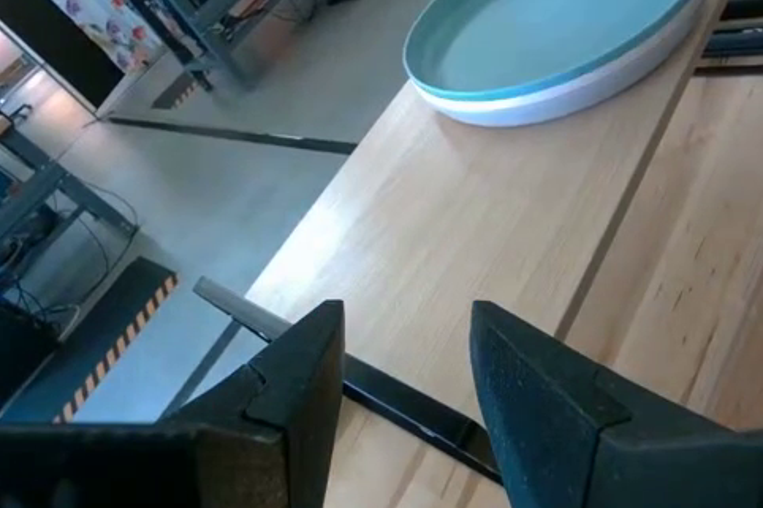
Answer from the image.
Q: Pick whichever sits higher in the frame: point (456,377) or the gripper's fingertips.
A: the gripper's fingertips
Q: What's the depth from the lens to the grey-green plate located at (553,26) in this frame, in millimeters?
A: 352 mm
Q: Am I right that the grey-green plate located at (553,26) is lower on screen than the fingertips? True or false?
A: false
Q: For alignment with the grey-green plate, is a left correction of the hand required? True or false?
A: false
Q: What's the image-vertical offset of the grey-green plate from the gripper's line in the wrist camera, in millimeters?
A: up by 71 mm
